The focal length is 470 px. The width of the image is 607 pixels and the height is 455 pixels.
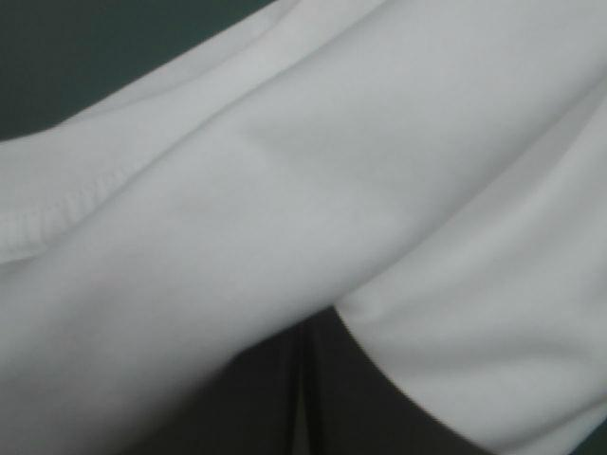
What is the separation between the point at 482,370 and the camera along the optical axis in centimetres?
12.8

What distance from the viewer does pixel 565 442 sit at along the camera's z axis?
134 mm

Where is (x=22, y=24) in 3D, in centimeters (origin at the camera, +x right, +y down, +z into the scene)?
(-6.5, -4.2, 11.1)

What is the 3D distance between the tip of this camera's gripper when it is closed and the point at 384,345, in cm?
2.2

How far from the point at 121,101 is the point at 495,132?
9.2 centimetres

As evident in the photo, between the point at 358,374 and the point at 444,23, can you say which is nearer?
the point at 358,374

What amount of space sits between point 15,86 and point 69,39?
0.017m

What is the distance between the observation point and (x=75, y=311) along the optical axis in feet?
0.323

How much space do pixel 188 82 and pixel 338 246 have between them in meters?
0.054

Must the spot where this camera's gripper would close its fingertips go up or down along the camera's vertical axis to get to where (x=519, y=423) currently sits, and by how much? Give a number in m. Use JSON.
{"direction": "down", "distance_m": 0.026}

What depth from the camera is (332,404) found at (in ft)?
0.233

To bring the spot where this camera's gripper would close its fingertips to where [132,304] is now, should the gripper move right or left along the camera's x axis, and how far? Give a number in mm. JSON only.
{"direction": "left", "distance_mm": 37}

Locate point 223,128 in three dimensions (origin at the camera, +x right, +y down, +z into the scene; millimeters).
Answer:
(-17, -17, 107)

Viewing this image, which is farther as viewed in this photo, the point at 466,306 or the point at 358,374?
the point at 466,306

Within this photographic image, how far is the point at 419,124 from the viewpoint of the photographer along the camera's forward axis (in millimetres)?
112

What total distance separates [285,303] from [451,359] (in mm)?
53

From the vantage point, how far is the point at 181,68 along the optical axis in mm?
117

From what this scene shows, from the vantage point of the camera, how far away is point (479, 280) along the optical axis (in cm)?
13.1

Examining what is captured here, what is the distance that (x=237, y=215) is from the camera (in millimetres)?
103

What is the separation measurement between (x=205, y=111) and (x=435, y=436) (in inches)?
3.35

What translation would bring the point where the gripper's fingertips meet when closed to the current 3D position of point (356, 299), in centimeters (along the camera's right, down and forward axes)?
(1.3, -0.6, 0.4)

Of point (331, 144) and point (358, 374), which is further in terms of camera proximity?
point (331, 144)

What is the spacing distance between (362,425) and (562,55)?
105 mm

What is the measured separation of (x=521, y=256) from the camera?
5.30 inches

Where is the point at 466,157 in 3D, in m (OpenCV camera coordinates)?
(0.041, -0.011, 0.116)
